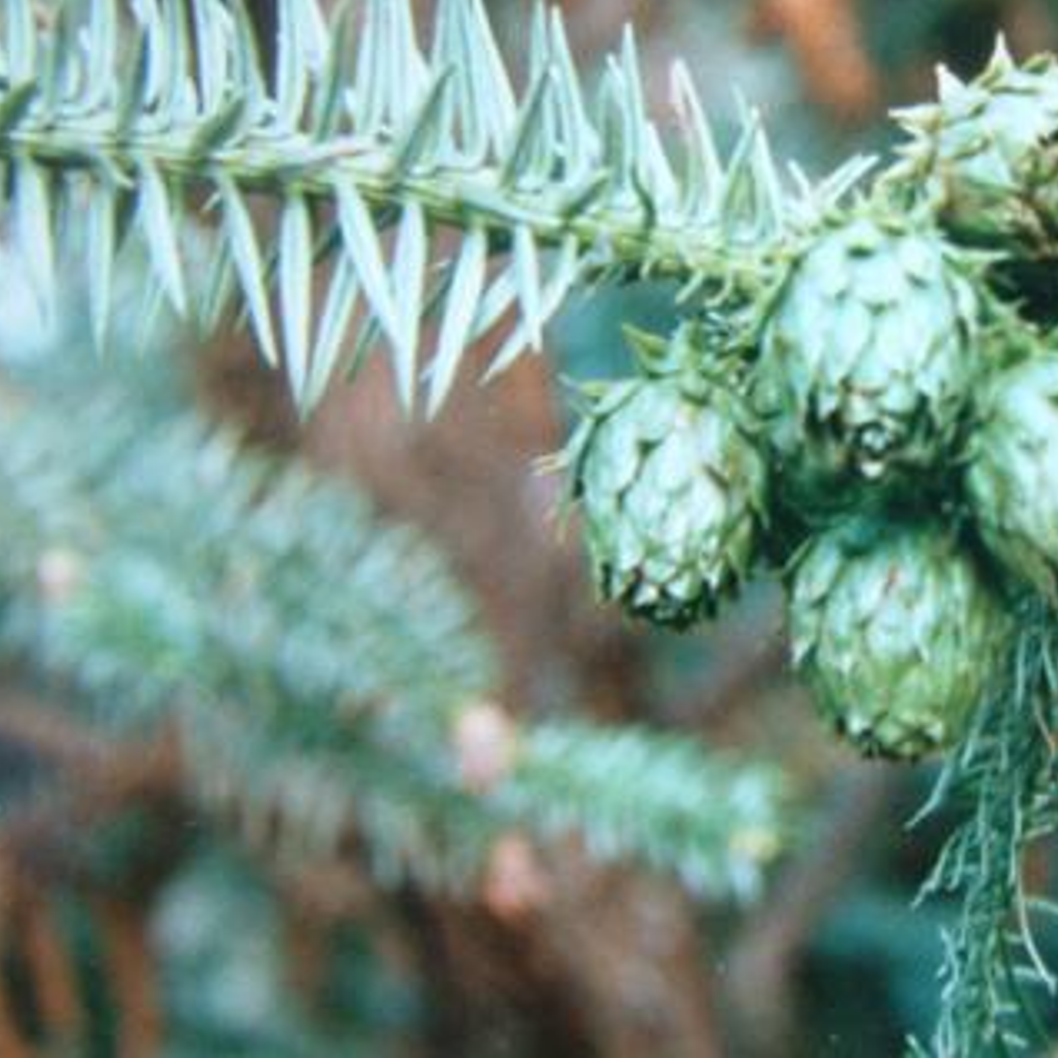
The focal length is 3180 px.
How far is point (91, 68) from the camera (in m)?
0.366
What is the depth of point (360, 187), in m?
0.366
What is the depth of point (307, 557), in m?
0.513
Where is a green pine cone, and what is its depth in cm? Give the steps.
Pixel: (670, 490)
Edge pixels: (667, 351), (673, 623)
Size in pixels = sqrt((673 - 667)^2 + (623 - 351)^2) = 272 px
Actual size ≈ 3.1 cm
Distance = focal length * actual size / size in pixels = 3180 * 3.1 / 272 = 36.2 cm
